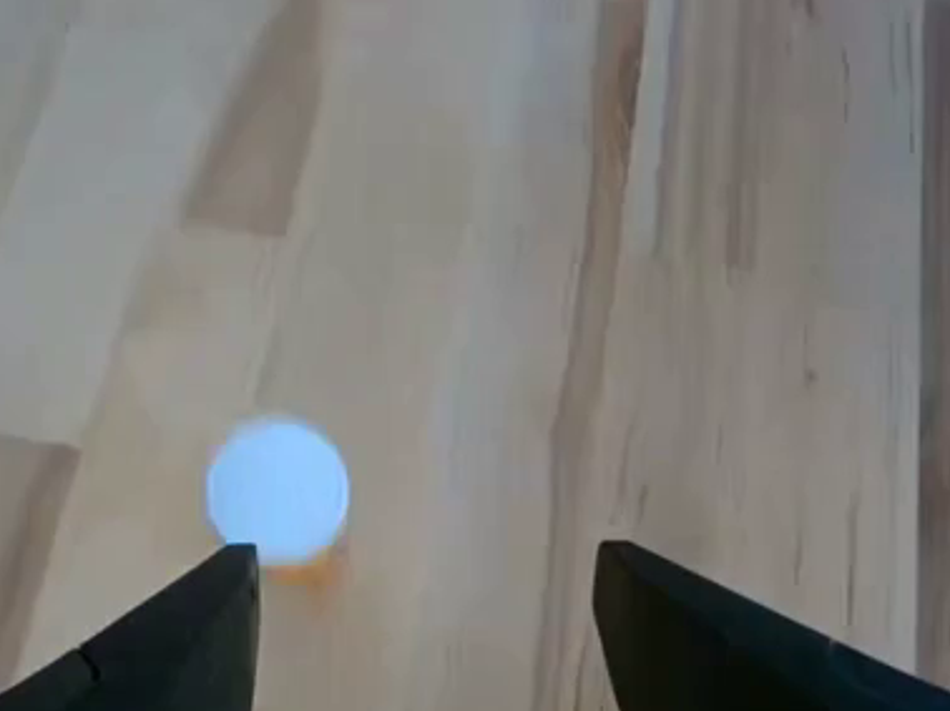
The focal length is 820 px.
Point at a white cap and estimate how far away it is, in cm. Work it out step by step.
Pixel: (277, 473)
Endpoints: (277, 415), (277, 564)
Apparent size = 564 − 415 = 149 px
Physical size ≈ 2.7 cm
Distance = focal length × physical size ÷ apparent size = 820 × 2.7 ÷ 149 = 14.9 cm
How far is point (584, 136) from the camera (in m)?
0.243
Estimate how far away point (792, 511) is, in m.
0.214
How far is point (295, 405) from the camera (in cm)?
21.8
